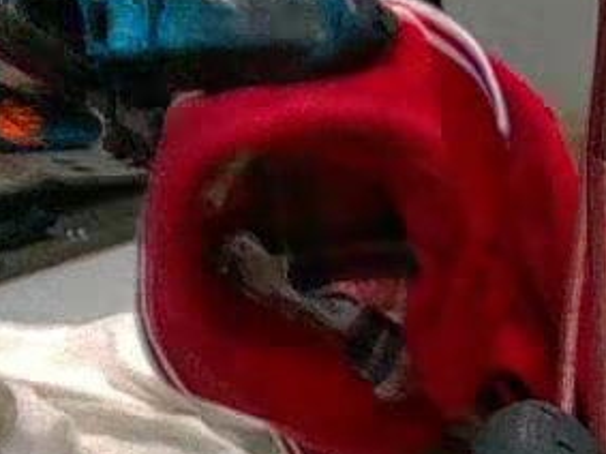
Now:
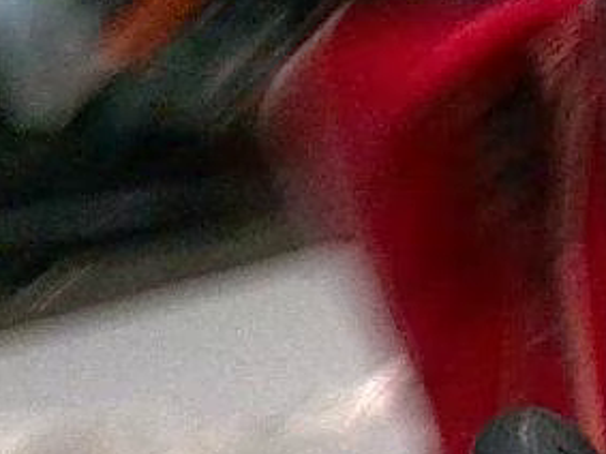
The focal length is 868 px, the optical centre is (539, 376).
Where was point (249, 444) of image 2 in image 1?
hidden
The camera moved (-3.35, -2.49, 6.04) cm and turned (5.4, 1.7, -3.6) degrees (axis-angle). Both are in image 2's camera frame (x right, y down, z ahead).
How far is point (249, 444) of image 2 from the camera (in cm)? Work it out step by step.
Same point in image 1: hidden, so can't triangulate
Depth by eye ≈ 39.8 cm
